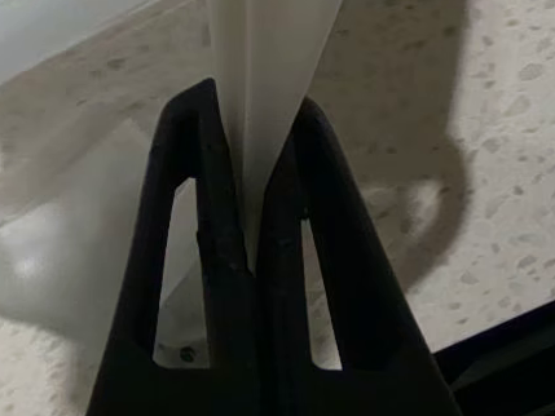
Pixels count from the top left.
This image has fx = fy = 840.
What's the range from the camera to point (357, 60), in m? From where the picture was taken, point (357, 60) is about 0.212 m away.
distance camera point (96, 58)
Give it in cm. Measured from the camera, point (96, 58) is 20.2 cm away.
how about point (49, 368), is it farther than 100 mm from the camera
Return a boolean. true
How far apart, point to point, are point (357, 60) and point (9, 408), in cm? As the crow flies, point (357, 60) to point (9, 408) is 14.1 cm.
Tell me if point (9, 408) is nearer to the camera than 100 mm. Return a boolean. false
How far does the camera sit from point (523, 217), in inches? From the lens, point (523, 217) is about 9.4 in away.
